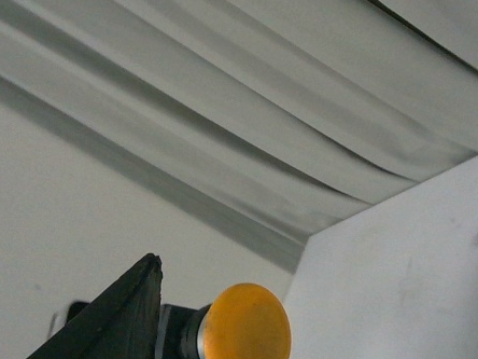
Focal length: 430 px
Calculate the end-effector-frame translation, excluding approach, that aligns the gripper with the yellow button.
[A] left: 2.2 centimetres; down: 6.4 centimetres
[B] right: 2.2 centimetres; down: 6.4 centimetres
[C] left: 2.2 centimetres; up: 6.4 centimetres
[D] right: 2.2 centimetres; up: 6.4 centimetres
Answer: A
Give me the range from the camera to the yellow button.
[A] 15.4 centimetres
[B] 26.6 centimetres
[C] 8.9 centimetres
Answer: A
